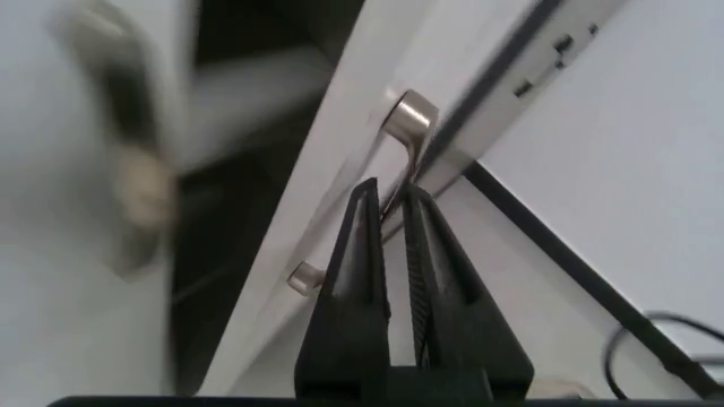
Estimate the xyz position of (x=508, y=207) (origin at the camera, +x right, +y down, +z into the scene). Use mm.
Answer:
(481, -2, 1181)

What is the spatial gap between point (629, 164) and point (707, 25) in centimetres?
32.8

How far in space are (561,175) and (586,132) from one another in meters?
0.14

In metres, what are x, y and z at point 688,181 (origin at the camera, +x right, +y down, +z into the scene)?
(0.815, -0.066, 0.897)

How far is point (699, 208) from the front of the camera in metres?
0.91

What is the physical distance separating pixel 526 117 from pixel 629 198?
0.35m

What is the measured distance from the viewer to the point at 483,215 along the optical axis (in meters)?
1.18

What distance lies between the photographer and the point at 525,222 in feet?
3.86

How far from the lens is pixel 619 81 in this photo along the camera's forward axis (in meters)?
0.86

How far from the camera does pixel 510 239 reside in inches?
45.71

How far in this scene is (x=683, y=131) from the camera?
0.85 metres

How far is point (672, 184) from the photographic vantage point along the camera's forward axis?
0.92 m

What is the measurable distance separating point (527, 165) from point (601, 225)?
26.6 cm

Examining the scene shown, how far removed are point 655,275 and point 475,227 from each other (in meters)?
0.46

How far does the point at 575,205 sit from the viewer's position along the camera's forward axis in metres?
1.07

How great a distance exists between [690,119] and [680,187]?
17.7cm

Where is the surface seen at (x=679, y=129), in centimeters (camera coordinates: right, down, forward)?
(75.3, -18.4, 85.1)

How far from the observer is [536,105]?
3.226 ft
